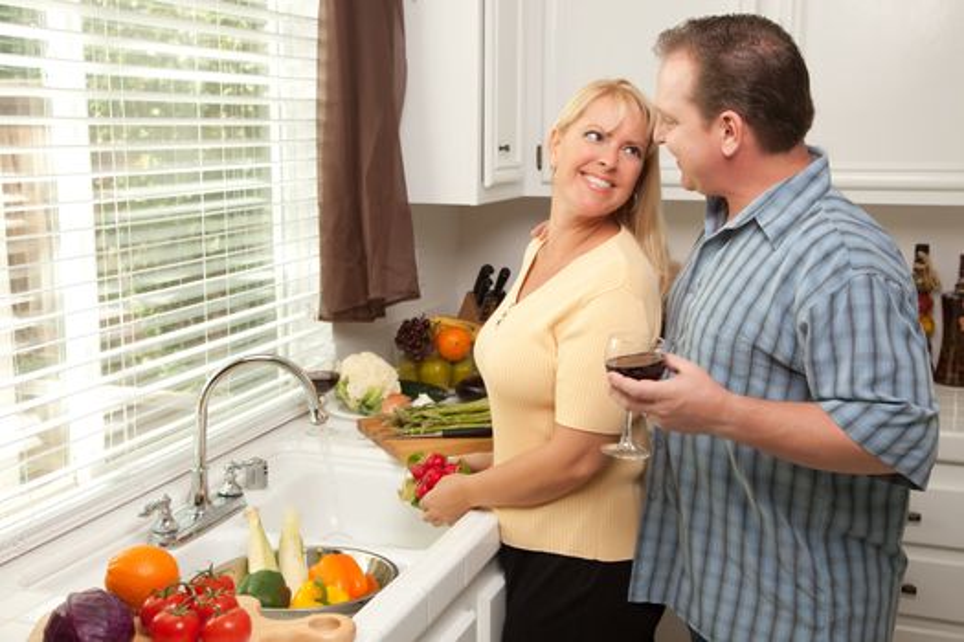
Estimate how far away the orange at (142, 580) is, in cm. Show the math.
Opposite edges: (107, 590), (169, 551)
True span across the view ≈ 9.5 cm
Apparent span = √((169 − 107)² + (590 − 551)²) = 73 px
Focal length ≈ 1060 px
Depth = focal length × true span / apparent span = 1060 × 9.5 / 73 = 137.9 cm
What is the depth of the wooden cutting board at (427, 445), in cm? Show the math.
Opposite edges: (356, 424), (490, 451)
True span across the view ≈ 26.6 cm
Apparent span = √((490 − 356)² + (451 − 424)²) = 137 px
Depth = focal length × true span / apparent span = 1060 × 26.6 / 137 = 205.8 cm
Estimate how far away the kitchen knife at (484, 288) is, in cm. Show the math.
Opposite edges: (491, 264), (475, 305)
True span across the view ≈ 12.4 cm
Apparent span = √((491 − 475)² + (305 − 264)²) = 44 px
Depth = focal length × true span / apparent span = 1060 × 12.4 / 44 = 298.7 cm
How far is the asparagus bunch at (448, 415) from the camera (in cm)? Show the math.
Opposite edges: (392, 425), (491, 415)
True span across the view ≈ 20.3 cm
Apparent span = √((491 − 392)² + (425 − 415)²) = 100 px
Depth = focal length × true span / apparent span = 1060 × 20.3 / 100 = 215.2 cm
